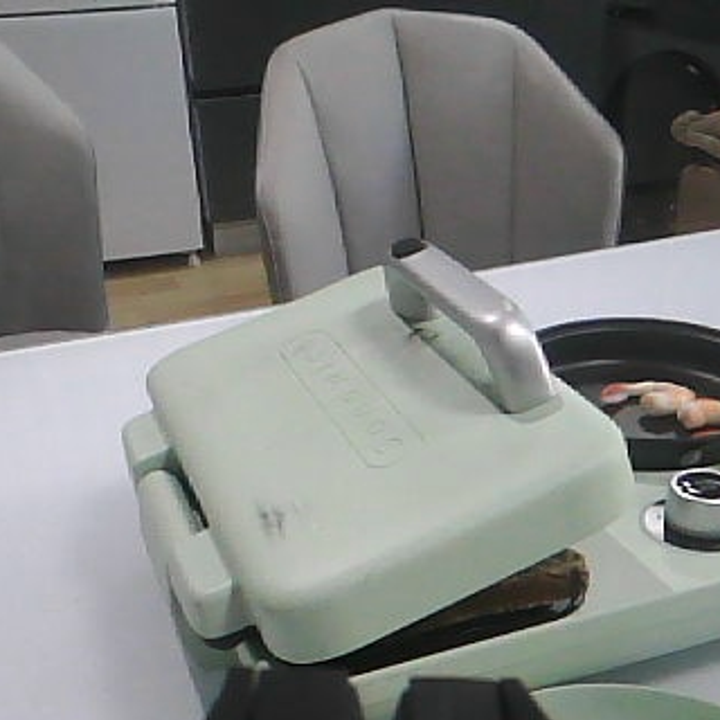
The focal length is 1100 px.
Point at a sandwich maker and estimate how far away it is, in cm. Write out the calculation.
Pixel: (388, 496)
Edge pixels: (482, 280), (592, 672)
Span in pixels = sqrt((592 - 482)^2 + (672 - 280)^2) = 407 px
Physical span ≈ 17.4 cm
Depth = focal length * physical span / span in pixels = 1100 * 17.4 / 407 = 47.0 cm
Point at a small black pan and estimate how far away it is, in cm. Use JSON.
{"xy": [592, 354], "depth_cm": 67.7}
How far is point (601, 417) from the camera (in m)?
0.443
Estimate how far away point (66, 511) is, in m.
0.659
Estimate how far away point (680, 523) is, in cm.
49.8
